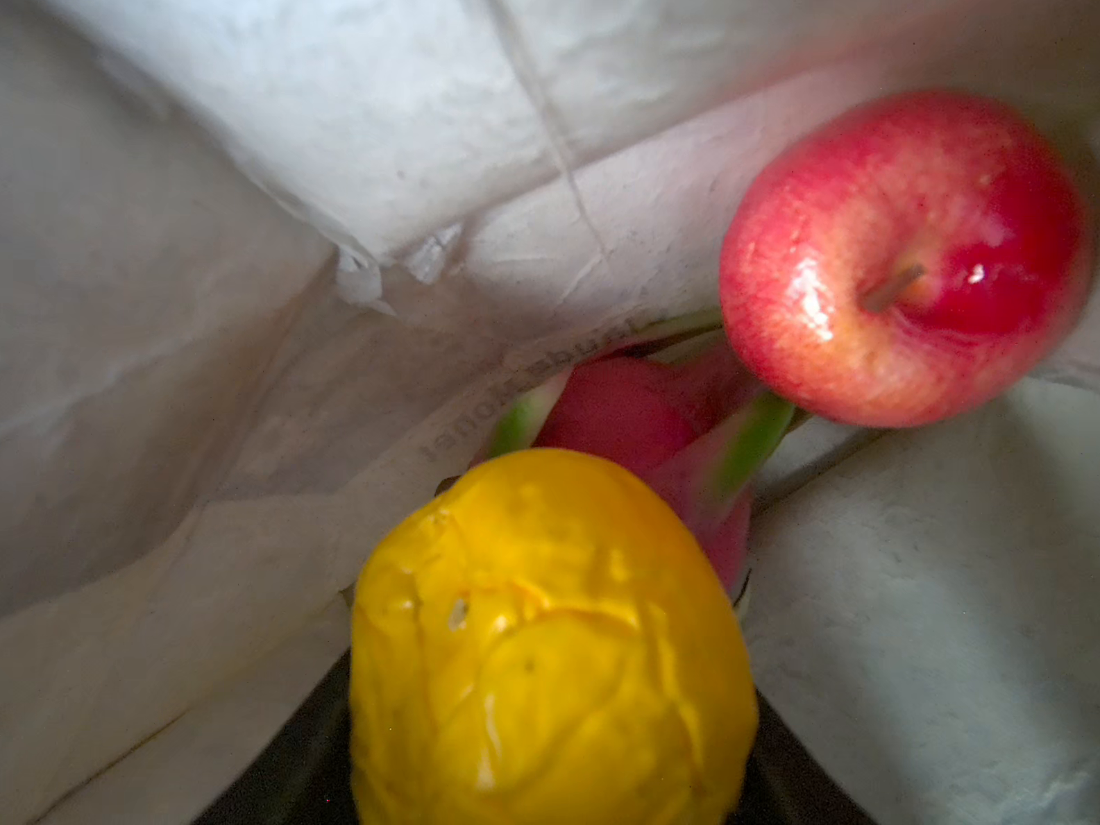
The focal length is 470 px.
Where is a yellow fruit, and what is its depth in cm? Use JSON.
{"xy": [549, 642], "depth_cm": 5.9}
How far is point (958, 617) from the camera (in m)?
0.133
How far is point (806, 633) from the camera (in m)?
0.149
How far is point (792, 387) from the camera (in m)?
0.091
